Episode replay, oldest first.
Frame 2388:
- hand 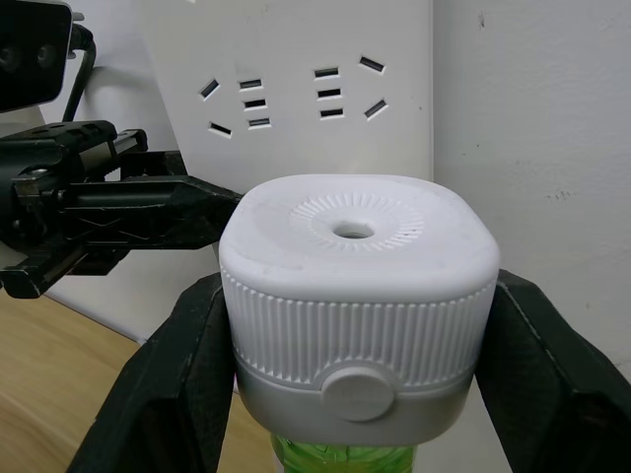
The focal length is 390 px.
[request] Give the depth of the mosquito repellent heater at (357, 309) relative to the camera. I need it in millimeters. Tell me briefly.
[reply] Depth: 64 millimetres.
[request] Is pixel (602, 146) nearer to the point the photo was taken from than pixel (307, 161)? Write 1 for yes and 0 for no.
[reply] 0
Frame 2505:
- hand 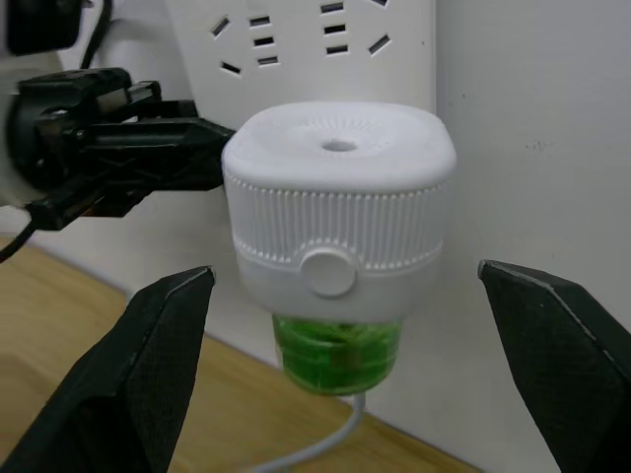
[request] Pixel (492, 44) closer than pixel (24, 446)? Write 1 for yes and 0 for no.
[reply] 0
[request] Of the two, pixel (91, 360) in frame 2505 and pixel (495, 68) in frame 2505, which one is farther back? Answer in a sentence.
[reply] Pixel (495, 68) in frame 2505 is the farther one.
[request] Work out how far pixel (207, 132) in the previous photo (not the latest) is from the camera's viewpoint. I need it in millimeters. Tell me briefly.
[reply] Estimated at 126 millimetres.
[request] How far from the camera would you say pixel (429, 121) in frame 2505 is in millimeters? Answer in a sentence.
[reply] I'd estimate 108 millimetres.
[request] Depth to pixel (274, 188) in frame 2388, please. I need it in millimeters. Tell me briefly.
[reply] About 101 millimetres from the camera.
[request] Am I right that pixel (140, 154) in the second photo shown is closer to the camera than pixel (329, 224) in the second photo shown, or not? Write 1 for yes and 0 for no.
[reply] 0
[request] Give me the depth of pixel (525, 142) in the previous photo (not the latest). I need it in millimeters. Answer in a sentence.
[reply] The depth is 171 millimetres.
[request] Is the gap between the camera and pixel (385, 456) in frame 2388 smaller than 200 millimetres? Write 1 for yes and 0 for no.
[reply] 1
